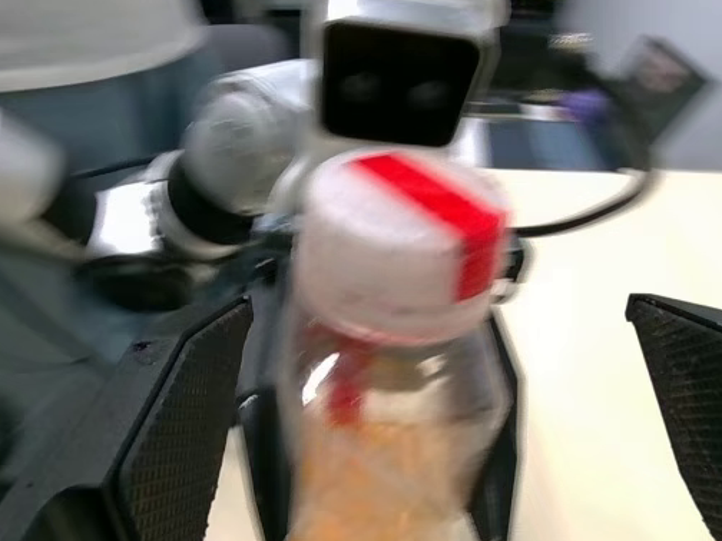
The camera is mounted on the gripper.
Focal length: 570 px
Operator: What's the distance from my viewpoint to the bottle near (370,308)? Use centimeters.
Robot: 9.2 cm
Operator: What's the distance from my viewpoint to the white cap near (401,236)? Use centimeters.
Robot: 8.6 cm
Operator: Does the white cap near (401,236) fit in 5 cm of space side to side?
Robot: yes
